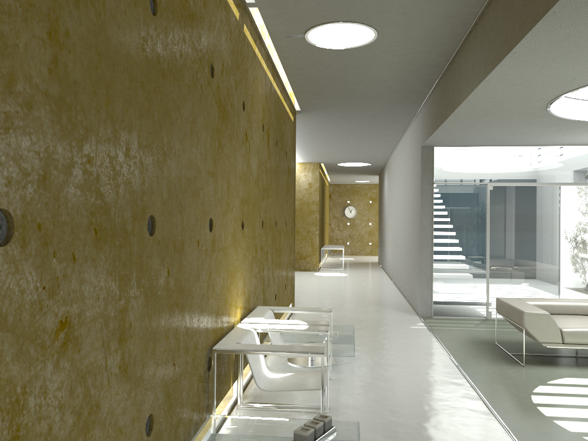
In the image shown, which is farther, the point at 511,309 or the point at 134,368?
the point at 511,309

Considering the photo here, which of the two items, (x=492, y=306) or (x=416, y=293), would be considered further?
(x=416, y=293)

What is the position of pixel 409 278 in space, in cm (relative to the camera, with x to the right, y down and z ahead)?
(215, 107, 946)

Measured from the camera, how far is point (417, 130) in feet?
27.9

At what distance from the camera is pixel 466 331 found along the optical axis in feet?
22.9

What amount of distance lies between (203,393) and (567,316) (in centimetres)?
451

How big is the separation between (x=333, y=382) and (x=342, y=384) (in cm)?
9

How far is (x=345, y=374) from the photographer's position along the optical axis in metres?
4.94

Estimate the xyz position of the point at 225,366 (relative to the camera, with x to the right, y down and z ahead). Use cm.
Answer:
(-50, 107, 371)

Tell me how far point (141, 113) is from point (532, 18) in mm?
2525

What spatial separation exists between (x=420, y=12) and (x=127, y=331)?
3714 mm

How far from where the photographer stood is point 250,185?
462 centimetres

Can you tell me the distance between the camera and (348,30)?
208 inches

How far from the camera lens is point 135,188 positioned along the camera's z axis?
83.5 inches

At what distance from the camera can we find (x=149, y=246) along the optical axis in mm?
2270

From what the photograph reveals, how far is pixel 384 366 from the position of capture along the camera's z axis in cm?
525

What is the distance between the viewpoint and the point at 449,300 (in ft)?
26.3

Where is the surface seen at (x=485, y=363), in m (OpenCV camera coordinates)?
(2.03, 1.51, 5.39)

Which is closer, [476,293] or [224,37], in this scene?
[224,37]

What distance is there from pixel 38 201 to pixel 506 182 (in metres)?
7.66

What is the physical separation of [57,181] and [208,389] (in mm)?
2105

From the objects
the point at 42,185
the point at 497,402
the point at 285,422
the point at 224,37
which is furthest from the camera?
the point at 497,402

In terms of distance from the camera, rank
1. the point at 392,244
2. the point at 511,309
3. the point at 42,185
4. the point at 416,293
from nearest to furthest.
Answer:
the point at 42,185, the point at 511,309, the point at 416,293, the point at 392,244
